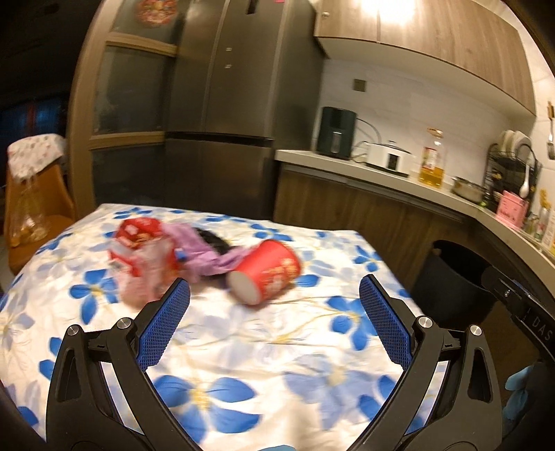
Q: What's the 3D distance the spot at pixel (x=281, y=169) to the flowered tablecloth located at (x=264, y=350)? (Unit: cm) Reply in plain English.
A: distance from the spot at pixel (x=281, y=169) to the flowered tablecloth located at (x=264, y=350) is roughly 87.9 centimeters
Q: Estimate depth: the spot at pixel (x=244, y=182). (Unit: cm) Reply in plain English.
A: The spot at pixel (x=244, y=182) lies at roughly 93.9 centimeters from the camera.
Q: Could you estimate how far the dark fridge located at (x=222, y=104) is from the camera? (Unit: cm) Reply in plain English.
A: Along the camera's viewing axis, the dark fridge located at (x=222, y=104) is 86.0 centimeters out.
Q: How far back from the lens is the spot at pixel (x=271, y=210)? (Unit: cm) Reply in plain English.
A: The distance from the camera to the spot at pixel (x=271, y=210) is 106.4 centimeters.
Q: Distance of the red paper cup from the lens? (Unit: cm) Reply in plain English.
A: From the lens, the red paper cup is about 25.4 centimeters away.
